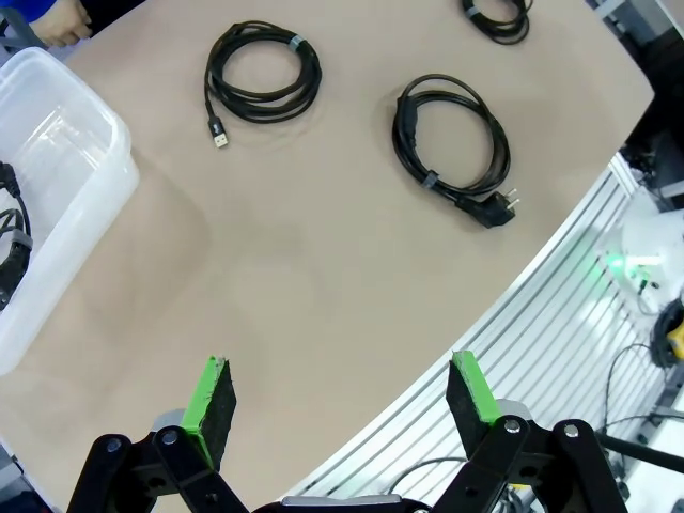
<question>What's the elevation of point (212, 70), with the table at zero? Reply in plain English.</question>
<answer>Point (212, 70) is 20mm above the table.</answer>
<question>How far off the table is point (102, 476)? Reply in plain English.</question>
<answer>Relative to the table, the height of point (102, 476) is 312mm.</answer>
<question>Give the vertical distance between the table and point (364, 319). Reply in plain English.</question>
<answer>Relative to the table, the height of point (364, 319) is 0mm.</answer>
